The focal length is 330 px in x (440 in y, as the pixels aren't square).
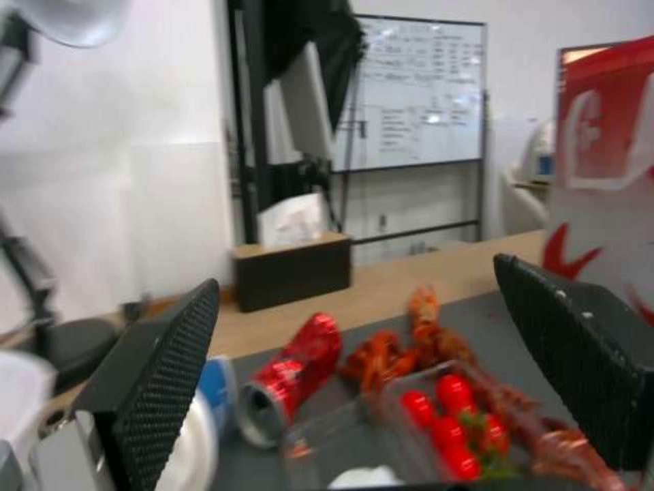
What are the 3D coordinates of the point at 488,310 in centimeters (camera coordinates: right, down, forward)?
(26.6, 7.6, 54.6)

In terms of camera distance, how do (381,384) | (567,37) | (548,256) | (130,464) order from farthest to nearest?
(567,37), (548,256), (381,384), (130,464)

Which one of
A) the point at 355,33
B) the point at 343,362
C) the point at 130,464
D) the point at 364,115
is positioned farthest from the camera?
the point at 364,115

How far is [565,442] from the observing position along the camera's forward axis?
0.846ft

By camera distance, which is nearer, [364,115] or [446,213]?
[364,115]

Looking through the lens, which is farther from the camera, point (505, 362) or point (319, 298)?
point (319, 298)

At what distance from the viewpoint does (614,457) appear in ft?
0.238

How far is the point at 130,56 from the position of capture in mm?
577

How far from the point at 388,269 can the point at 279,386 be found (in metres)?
0.492

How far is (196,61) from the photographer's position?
611 millimetres

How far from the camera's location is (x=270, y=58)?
1.019 m

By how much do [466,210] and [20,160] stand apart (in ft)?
11.036

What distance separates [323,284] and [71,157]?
0.480 meters

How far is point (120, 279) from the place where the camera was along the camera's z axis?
2.065ft

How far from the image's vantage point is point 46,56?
0.539 m

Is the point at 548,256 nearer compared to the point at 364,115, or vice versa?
the point at 548,256

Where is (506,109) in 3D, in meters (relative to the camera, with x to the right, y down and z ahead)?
(1.679, -0.988, 3.089)

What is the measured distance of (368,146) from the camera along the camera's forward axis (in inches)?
102.47

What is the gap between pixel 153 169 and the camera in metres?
0.584

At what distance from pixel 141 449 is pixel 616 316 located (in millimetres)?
114

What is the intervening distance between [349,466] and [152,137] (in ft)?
1.821

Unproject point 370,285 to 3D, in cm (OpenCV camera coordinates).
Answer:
(8.9, 5.6, 68.5)

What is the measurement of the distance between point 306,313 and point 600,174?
47.7cm
